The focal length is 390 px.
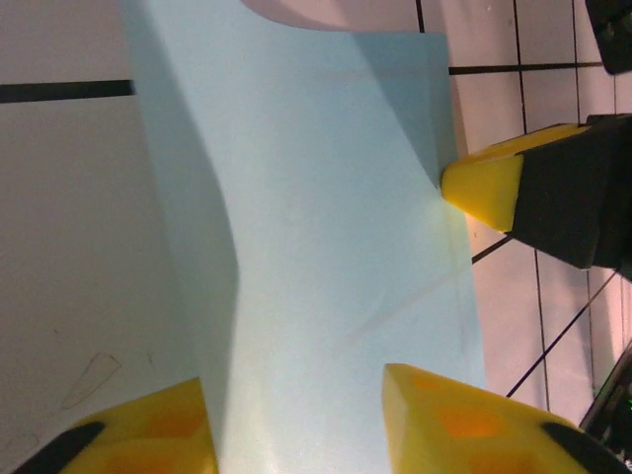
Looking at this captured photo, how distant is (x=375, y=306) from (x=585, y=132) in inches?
4.19

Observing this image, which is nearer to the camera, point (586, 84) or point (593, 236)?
point (593, 236)

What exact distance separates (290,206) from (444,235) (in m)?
0.10

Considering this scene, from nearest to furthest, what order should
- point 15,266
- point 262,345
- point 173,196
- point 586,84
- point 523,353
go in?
1. point 15,266
2. point 173,196
3. point 262,345
4. point 523,353
5. point 586,84

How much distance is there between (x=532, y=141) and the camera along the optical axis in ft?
0.58

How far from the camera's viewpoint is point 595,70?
33.0 cm

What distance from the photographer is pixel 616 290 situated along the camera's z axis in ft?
1.30

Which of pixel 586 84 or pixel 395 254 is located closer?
pixel 395 254

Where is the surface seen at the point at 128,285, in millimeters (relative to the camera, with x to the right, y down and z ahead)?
(-50, 13, 105)

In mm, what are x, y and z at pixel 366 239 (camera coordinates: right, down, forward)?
(22, 0, 162)

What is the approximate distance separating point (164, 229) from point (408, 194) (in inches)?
4.34

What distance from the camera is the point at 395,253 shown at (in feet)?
0.57

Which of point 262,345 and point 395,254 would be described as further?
point 395,254

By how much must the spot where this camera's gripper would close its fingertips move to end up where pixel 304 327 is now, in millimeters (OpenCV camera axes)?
(-5, -2, 49)

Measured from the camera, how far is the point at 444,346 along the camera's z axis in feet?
0.66

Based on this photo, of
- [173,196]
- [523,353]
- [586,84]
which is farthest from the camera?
[586,84]

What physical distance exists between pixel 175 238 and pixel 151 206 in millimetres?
11

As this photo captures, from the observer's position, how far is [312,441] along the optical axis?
0.15 metres

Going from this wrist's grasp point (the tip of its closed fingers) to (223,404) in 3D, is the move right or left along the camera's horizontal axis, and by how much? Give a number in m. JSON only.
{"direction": "left", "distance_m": 0.018}

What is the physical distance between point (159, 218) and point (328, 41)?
0.296 ft

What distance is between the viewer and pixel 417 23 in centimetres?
17.6

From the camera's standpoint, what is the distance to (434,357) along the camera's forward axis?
19.6 centimetres

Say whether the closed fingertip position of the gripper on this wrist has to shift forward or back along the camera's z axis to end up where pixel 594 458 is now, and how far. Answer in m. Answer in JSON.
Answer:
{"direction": "back", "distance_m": 0.038}

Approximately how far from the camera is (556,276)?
0.29 metres

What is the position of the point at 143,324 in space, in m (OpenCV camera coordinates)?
(-0.047, 0.024, 0.108)

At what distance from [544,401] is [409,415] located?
0.28 metres

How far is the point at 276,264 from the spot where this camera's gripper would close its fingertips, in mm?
50
